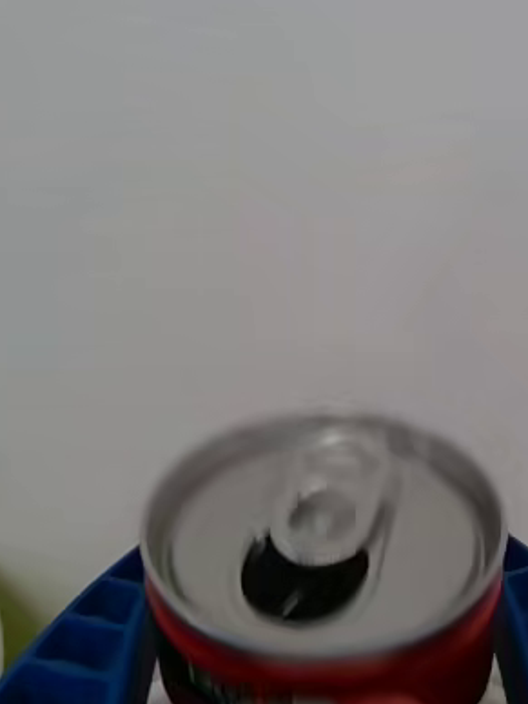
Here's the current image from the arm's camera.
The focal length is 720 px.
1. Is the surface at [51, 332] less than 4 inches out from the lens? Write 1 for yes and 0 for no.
0
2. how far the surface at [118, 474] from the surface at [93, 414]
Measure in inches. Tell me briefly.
The surface at [118, 474] and the surface at [93, 414] sit about 0.9 inches from each other.
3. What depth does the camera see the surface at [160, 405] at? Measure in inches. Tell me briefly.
From where the picture was taken, the surface at [160, 405] is about 9.3 inches away.
